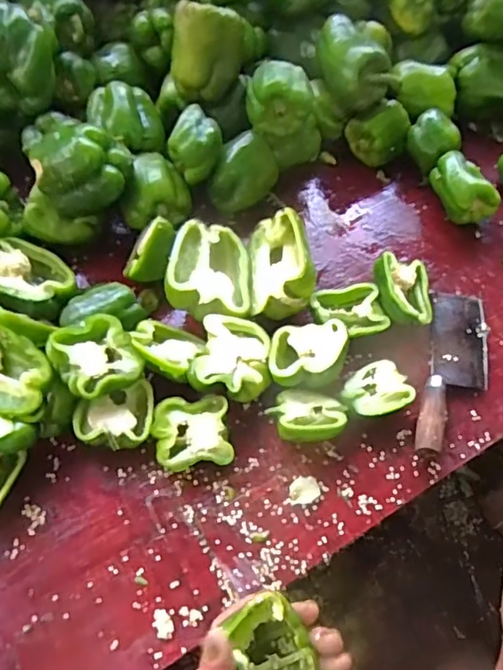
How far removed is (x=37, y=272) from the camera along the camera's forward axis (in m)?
0.68

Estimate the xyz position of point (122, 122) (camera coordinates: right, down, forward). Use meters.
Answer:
(-0.142, -0.235, 0.686)

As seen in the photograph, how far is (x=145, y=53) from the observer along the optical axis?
786mm

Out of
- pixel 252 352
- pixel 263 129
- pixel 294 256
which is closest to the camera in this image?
pixel 252 352

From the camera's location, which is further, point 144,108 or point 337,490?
point 144,108

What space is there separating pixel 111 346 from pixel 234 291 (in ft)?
0.48

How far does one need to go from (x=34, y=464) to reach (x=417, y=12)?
29.10 inches

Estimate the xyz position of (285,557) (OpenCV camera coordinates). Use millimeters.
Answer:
(33, 217, 508)

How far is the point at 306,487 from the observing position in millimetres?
540

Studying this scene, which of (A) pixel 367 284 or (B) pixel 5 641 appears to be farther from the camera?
(A) pixel 367 284

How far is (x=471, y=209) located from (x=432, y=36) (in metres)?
0.26

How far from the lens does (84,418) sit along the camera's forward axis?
54.8 cm

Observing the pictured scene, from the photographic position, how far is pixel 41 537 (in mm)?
523

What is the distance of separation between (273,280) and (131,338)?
17.3 cm

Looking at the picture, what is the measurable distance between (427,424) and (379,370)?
0.08 m

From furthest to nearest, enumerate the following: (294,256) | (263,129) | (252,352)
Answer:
1. (263,129)
2. (294,256)
3. (252,352)

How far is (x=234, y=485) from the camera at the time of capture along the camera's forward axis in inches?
21.56

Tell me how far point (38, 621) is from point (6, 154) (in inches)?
22.50

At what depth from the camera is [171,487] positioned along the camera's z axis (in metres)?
0.55

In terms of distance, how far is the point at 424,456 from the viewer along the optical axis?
1.822 feet

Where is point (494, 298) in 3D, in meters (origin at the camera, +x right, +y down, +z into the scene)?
(0.307, -0.045, 0.681)

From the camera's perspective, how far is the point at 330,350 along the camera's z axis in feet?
1.90
